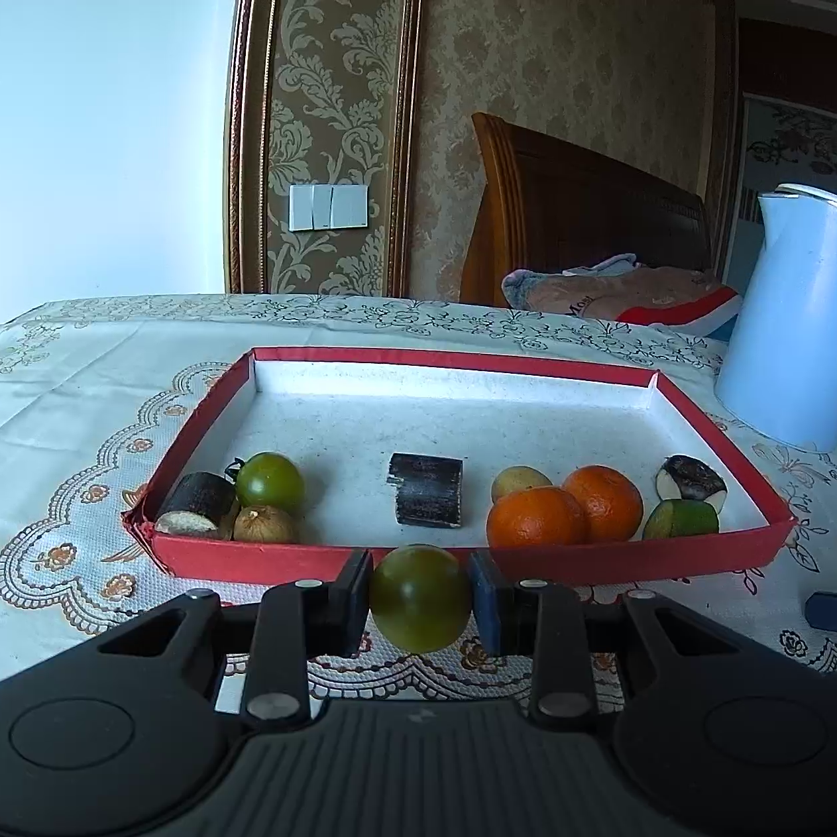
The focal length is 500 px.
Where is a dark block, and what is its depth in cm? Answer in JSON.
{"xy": [426, 489], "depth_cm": 22.1}
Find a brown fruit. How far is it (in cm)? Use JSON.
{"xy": [264, 524], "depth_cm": 19.3}
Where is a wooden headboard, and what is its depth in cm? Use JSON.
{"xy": [592, 213], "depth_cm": 134.5}
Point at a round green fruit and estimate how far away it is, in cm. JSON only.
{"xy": [419, 584], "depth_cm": 13.1}
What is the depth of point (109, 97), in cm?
54.8
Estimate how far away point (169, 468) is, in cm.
21.6
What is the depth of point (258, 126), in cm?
69.5
